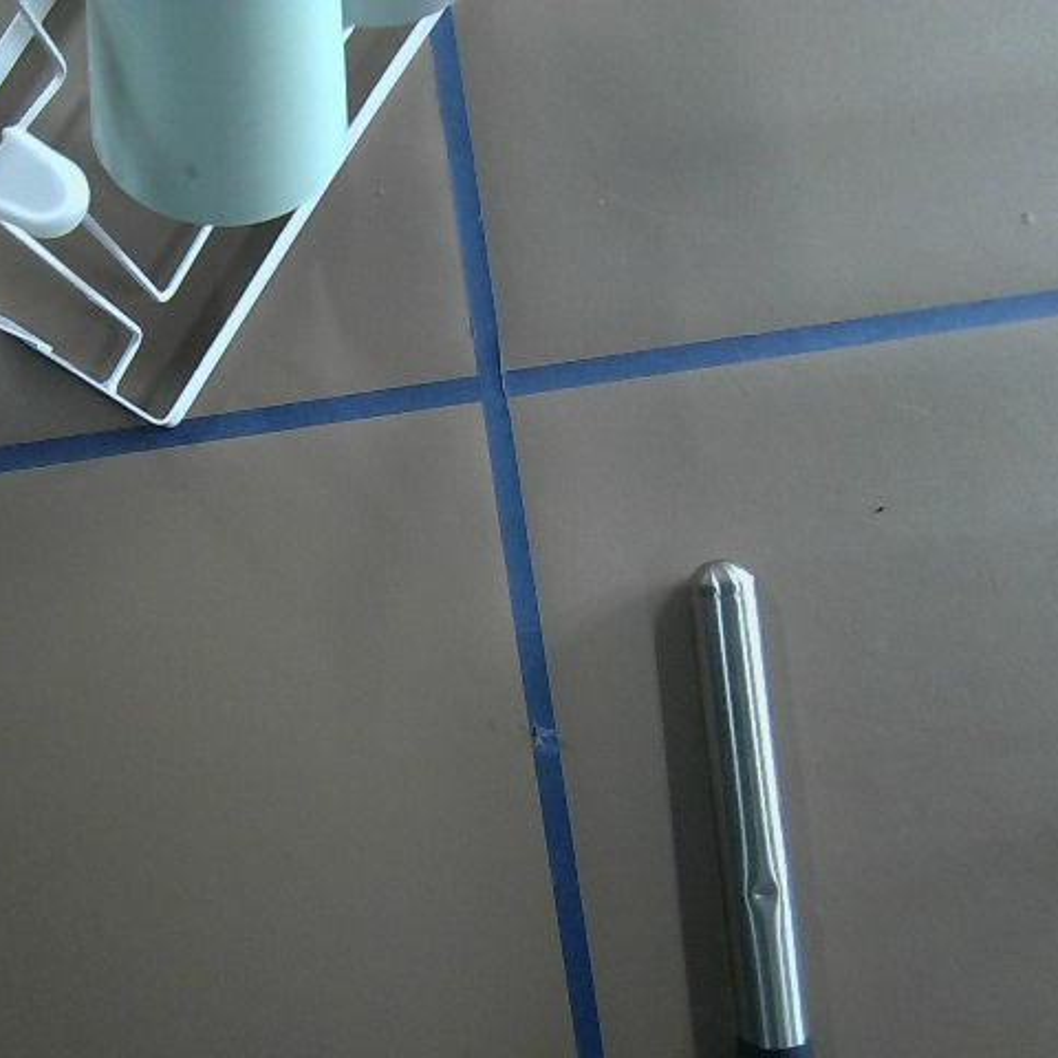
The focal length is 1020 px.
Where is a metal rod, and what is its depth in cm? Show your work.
Position in the image: (724, 589)
Edges: (719, 810), (778, 803)
Apparent size = √((778 − 719)² + (810 − 803)²) = 59 px
Actual size ≈ 2.1 cm
Depth = focal length × actual size ÷ apparent size = 1020 × 2.1 ÷ 59 = 36.3 cm
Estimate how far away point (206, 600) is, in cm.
38.9
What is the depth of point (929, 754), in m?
0.383
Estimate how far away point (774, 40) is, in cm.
38.3
